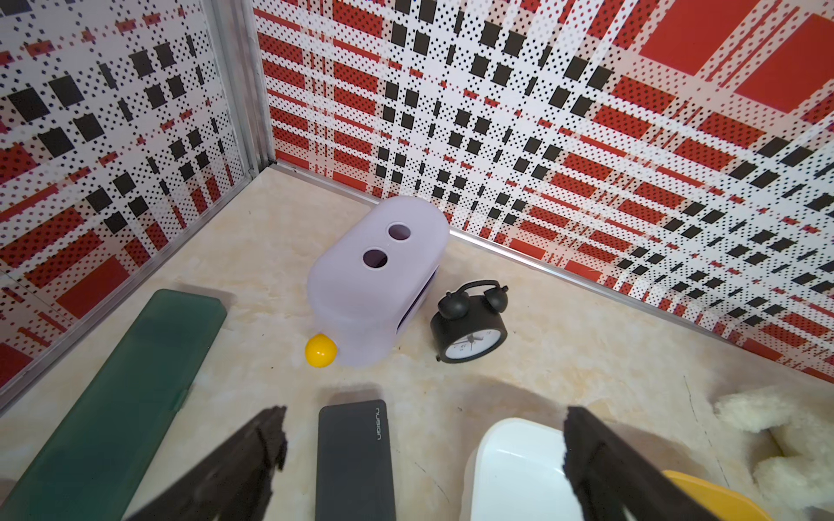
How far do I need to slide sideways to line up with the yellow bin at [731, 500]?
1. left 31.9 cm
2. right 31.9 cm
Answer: 2. right 31.9 cm
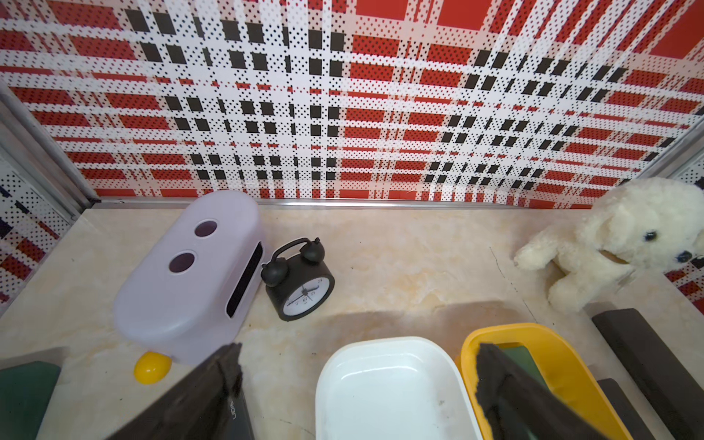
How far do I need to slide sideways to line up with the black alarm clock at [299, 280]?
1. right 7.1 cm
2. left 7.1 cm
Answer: 2. left 7.1 cm
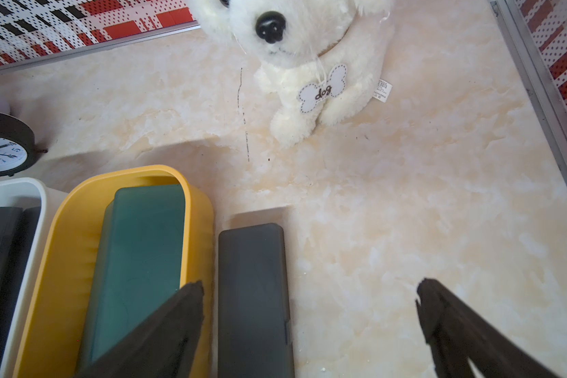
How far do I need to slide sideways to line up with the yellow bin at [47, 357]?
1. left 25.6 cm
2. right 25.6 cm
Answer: 1. left 25.6 cm
